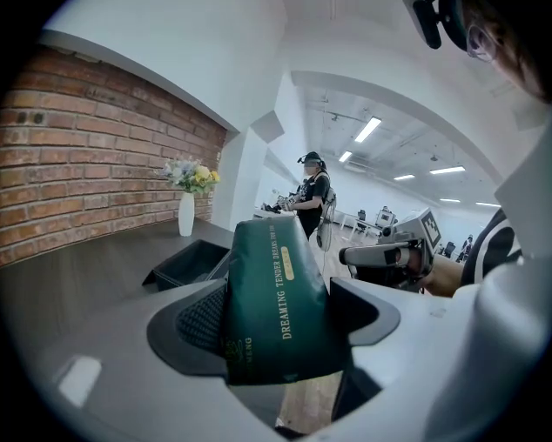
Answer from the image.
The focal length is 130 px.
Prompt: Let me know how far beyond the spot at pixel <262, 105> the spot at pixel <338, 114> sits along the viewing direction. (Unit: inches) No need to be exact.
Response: 59 inches

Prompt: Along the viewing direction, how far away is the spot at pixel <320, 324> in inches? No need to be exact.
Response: 3 inches

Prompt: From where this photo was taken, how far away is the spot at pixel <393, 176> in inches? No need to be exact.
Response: 163 inches

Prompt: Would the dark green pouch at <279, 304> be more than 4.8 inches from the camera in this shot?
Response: no

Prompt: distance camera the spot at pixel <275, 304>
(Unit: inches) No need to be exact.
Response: 4 inches

